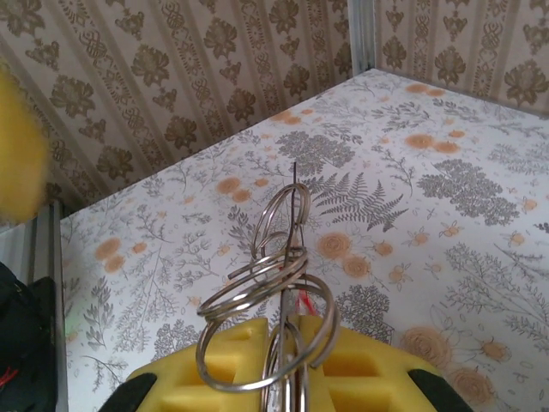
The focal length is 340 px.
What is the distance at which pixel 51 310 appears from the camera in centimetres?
41.7

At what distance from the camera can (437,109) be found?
568mm

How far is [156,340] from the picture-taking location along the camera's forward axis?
1.177 feet

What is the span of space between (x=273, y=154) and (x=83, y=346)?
1.256 ft

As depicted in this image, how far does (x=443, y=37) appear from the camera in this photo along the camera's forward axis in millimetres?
617

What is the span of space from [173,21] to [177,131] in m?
0.20

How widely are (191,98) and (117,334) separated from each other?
458 millimetres

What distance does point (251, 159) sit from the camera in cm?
58.3

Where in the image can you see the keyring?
(283, 275)

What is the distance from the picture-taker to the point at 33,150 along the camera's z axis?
82mm

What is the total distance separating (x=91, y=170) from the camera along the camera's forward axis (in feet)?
2.08

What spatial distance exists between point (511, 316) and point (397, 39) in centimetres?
61.7

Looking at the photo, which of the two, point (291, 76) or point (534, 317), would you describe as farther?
point (291, 76)

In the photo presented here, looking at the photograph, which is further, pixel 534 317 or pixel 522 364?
pixel 534 317

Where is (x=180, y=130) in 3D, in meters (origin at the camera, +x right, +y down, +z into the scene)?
(-0.197, -0.153, 0.683)

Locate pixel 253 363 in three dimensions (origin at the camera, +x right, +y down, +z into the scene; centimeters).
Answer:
(-0.5, 3.2, 6.8)

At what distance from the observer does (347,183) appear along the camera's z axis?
0.48 meters

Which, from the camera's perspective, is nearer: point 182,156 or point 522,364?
point 522,364
